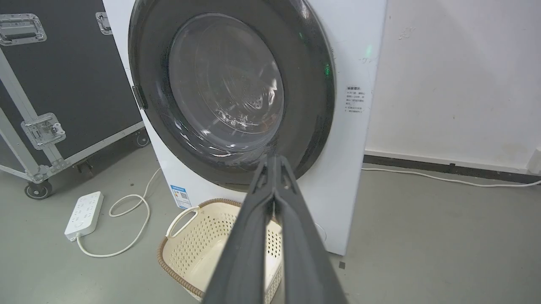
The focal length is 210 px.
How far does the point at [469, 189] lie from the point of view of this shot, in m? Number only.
0.783
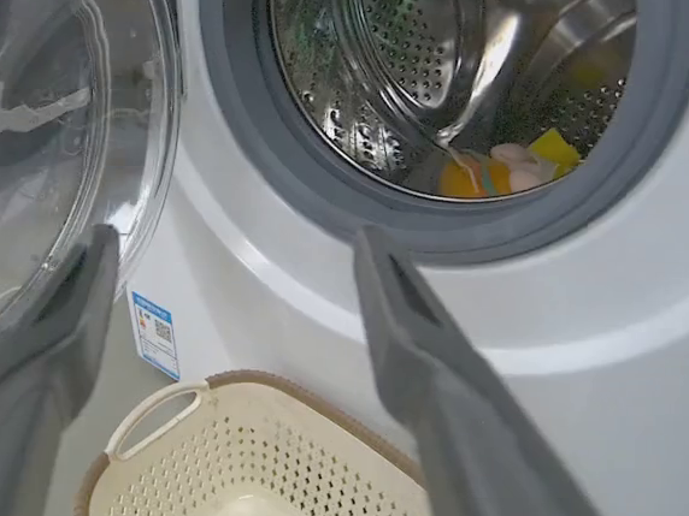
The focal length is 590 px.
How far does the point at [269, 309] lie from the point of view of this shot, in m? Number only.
0.569
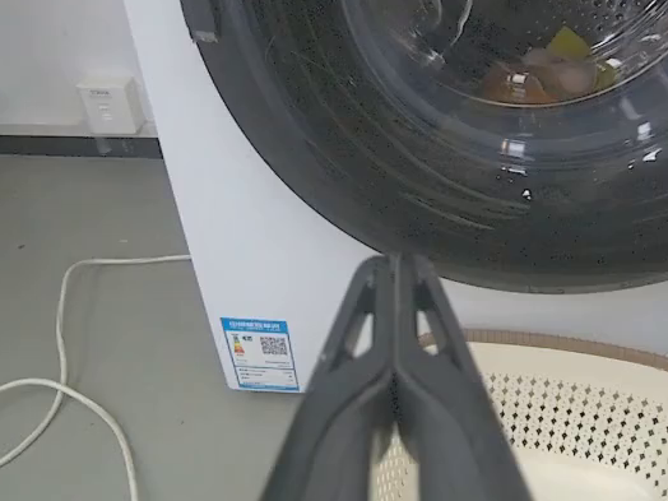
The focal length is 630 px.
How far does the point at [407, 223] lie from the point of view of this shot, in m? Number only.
0.486
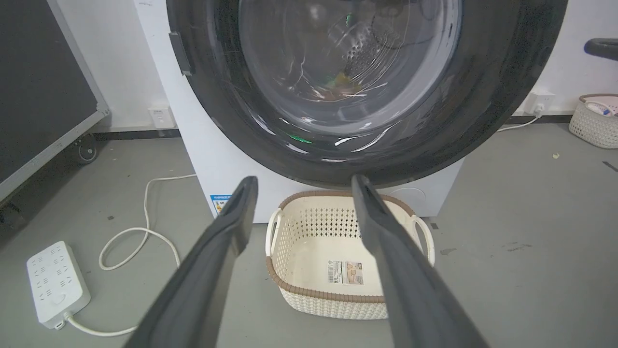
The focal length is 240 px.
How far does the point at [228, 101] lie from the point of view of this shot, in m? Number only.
0.406
